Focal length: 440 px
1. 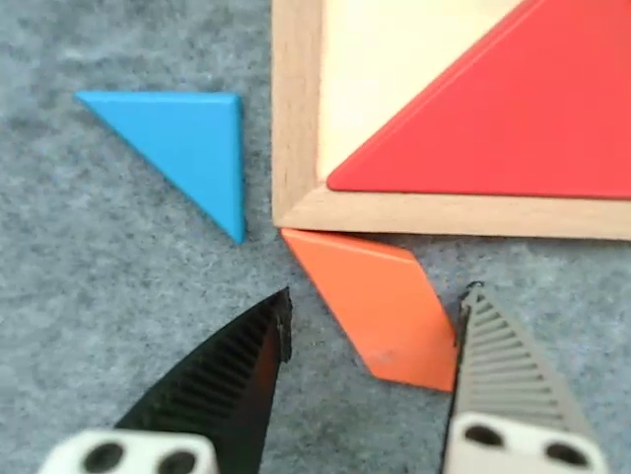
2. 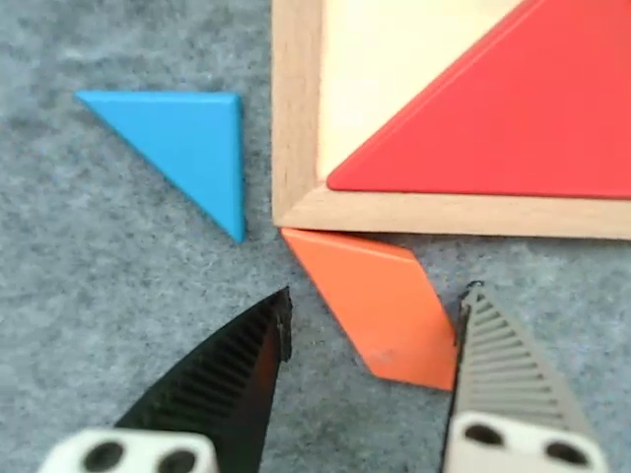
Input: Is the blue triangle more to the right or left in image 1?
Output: left
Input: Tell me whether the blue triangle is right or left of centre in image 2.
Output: left
